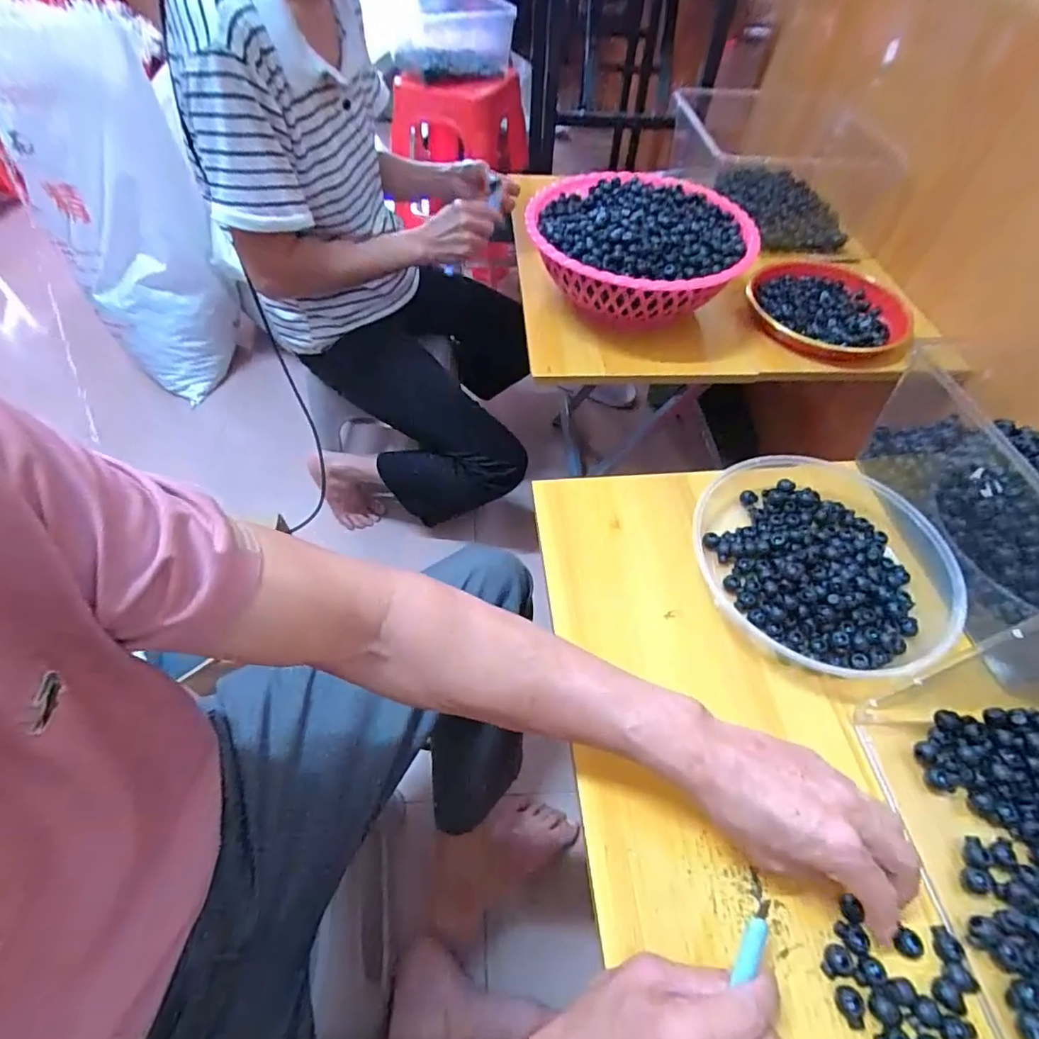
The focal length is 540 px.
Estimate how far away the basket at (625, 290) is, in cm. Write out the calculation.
Edge pixels: (529, 237), (760, 237)
True span: about 32.0 cm
Span in the image = 760 - 529 = 231 px
Distance from the camera = focal length * true span / span in the image = 540 * 32.0 / 231 = 74.8 cm
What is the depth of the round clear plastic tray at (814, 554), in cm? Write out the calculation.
Edge pixels: (699, 570), (961, 570)
True span: about 24.2 cm
Span in the image = 961 - 699 = 262 px
Distance from the camera = focal length * true span / span in the image = 540 * 24.2 / 262 = 49.9 cm
